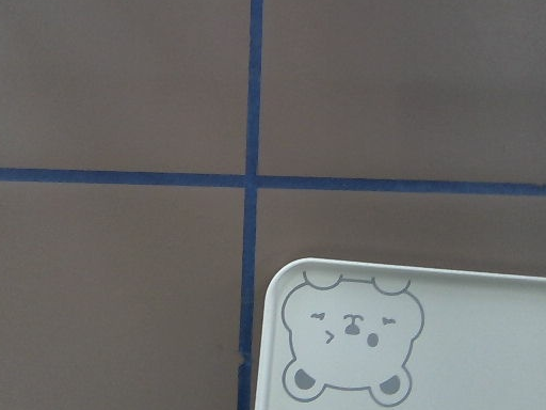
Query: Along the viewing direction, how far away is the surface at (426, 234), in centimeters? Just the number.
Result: 40.6
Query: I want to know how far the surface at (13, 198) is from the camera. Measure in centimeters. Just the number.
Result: 36.9
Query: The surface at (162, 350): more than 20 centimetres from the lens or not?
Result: Yes.
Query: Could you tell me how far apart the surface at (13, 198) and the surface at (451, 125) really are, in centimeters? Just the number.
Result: 35.1
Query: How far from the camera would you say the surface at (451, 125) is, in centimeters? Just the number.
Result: 41.0
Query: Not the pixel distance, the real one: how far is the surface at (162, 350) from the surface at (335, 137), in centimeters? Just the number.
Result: 21.4
